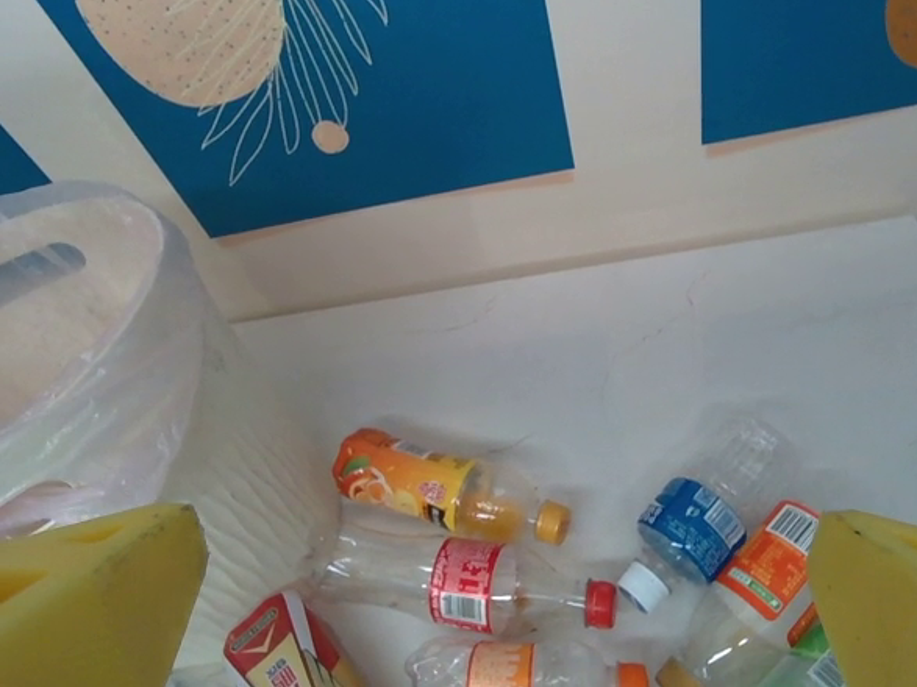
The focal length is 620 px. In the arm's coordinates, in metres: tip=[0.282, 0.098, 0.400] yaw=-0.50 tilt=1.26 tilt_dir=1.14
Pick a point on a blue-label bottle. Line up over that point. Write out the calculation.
Blue-label bottle: pixel (695, 519)
Going straight down, the gripper lands: below the picture
Error right in the picture ≈ 0.059 m
Error up in the picture ≈ 0.154 m
Picture right, in the arm's axes = (cos(yaw), sin(yaw)) = (cos(-0.50), sin(-0.50)) = (0.878, -0.479)
Picture up, in the arm's axes = (-sin(yaw), cos(yaw)) = (0.479, 0.878)
Move = error right × picture right + error up × picture up = 0.059 × (0.878, -0.479) + 0.154 × (0.479, 0.878) = (0.126, 0.107) m
New position = tip + move = (0.282, 0.098) + (0.126, 0.107) = (0.408, 0.205) m
Length of the move = √(0.126² + 0.107²) = 0.165 m
Lined up before moving (within 0.02 m)? 0.165 ≥ 0.02, so no
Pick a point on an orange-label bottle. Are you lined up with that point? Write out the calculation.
Orange-label bottle: pixel (410, 483)
Going straight down, the gripper lands: below the picture
Error right in the picture ≈ -0.154 m
Error up in the picture ≈ 0.212 m
Picture right, in the arm's axes = (cos(yaw), sin(yaw)) = (cos(-0.50), sin(-0.50)) = (0.878, -0.479)
Picture up, in the arm's axes = (-sin(yaw), cos(yaw)) = (0.479, 0.878)
Move = error right × picture right + error up × picture up = -0.154 × (0.878, -0.479) + 0.212 × (0.479, 0.878) = (-0.034, 0.260) m
New position = tip + move = (0.282, 0.098) + (-0.034, 0.260) = (0.248, 0.358) m
Length of the move = √((-0.034)² + 0.260²) = 0.262 m
Lined up (within 0.02 m)? 0.262 ≥ 0.02, so no
